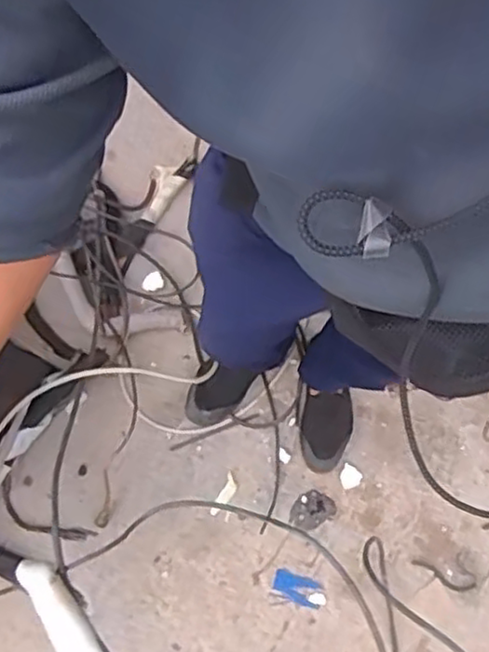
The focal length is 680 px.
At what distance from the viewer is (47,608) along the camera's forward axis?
2.746 feet

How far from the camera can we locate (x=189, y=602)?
1354 millimetres

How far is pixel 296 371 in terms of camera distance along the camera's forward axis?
1437 mm

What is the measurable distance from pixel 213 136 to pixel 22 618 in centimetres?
120.9

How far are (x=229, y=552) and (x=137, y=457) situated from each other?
26.3 cm

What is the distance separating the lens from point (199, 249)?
805 mm

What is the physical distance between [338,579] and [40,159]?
48.30 inches

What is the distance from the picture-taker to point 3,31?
263mm

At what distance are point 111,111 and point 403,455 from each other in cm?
119.7

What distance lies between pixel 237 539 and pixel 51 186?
1.166 m

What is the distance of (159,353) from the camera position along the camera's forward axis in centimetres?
146.3

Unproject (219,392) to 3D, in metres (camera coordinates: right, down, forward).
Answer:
(-0.050, 0.136, 1.418)

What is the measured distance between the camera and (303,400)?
1423mm

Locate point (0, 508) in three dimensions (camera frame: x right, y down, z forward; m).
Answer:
(-0.474, 0.354, 1.374)

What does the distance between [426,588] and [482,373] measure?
0.984 meters

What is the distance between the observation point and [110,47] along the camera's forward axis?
277 millimetres

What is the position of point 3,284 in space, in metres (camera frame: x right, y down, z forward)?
(-0.124, -0.022, 0.359)

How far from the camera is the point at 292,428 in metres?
1.421
